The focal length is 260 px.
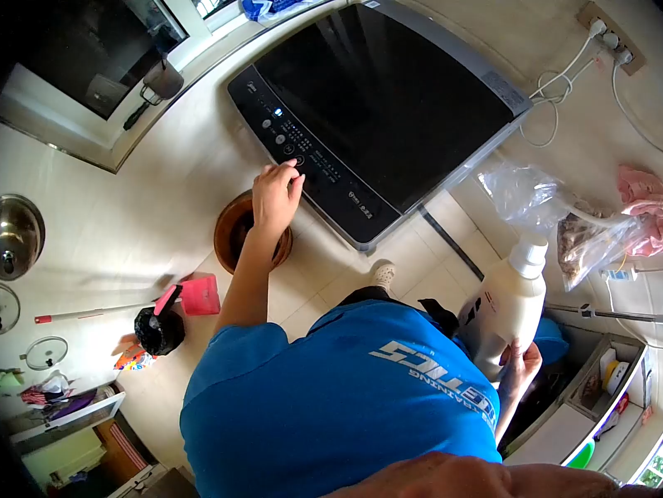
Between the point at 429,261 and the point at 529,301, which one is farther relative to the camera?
the point at 429,261

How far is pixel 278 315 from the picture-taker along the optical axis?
1.390m

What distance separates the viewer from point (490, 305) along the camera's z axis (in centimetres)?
34.3

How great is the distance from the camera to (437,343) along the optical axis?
0.269m

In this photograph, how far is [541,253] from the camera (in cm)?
27.5

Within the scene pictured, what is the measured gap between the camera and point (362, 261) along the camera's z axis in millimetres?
1320

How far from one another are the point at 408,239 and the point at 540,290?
1.017 m

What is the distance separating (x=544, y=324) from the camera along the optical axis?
3.155 ft

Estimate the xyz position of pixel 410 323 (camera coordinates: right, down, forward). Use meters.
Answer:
(0.093, 0.088, 0.285)

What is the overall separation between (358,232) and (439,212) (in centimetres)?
100.9

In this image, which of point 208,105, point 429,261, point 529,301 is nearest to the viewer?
point 529,301

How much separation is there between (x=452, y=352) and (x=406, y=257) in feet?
3.362

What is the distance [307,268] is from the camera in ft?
4.581

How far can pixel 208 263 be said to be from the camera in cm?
135.1

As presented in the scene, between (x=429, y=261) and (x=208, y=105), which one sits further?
(x=429, y=261)

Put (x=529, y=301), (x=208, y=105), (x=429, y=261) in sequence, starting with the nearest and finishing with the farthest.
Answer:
(x=529, y=301) < (x=208, y=105) < (x=429, y=261)

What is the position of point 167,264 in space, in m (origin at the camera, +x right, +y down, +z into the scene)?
(-0.865, 0.071, 1.134)

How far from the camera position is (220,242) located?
1.263 m

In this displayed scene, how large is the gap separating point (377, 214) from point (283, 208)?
15.7cm

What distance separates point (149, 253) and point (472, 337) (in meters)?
1.278

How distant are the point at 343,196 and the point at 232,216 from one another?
92.9cm

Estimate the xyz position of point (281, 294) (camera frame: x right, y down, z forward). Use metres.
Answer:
(-0.279, 0.251, 1.387)
